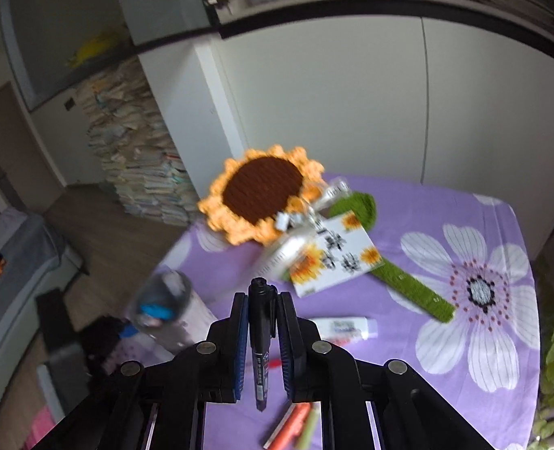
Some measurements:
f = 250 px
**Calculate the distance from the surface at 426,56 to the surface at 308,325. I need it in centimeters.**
Close to 59.2cm.

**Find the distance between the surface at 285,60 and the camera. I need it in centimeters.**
Approximately 52.0cm.

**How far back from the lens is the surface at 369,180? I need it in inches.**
17.1in, roughly.

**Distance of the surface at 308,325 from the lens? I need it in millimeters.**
Roughly 94mm from the viewpoint.

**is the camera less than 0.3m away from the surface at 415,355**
Yep.

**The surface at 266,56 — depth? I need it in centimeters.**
Maybe 52.8cm.

